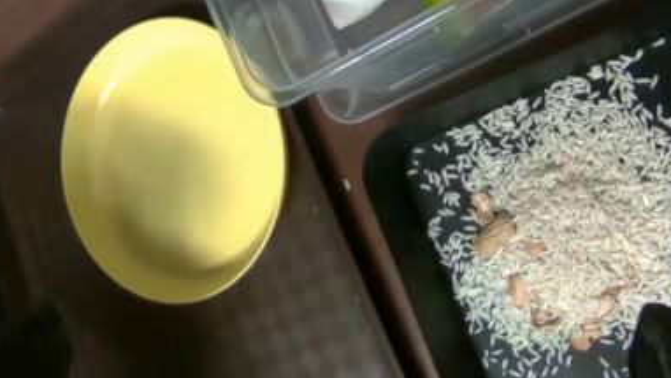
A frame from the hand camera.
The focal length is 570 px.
Move the end effector until it points at the dark brown tray at x=255, y=368 — how far in each direction, sideways and vertical? Tell me briefly. -> 5.7 cm left and 21.1 cm down, then it's aligned.
Quick one: fingertip distance to the yellow plate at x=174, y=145? Tell me briefly. -> That's about 31.4 cm.
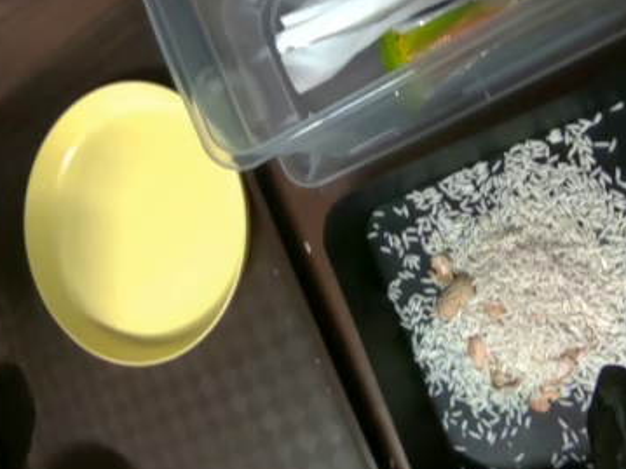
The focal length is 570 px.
Quick one: fingertip distance to the yellow plate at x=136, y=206? Tell me briefly. -> That's about 31.4 cm.
